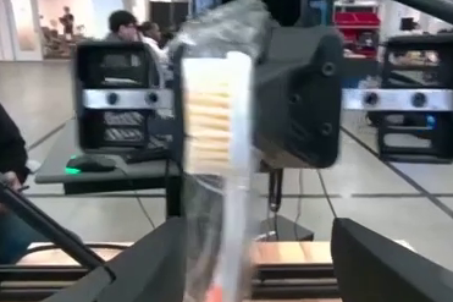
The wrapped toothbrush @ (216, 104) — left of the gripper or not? Yes.
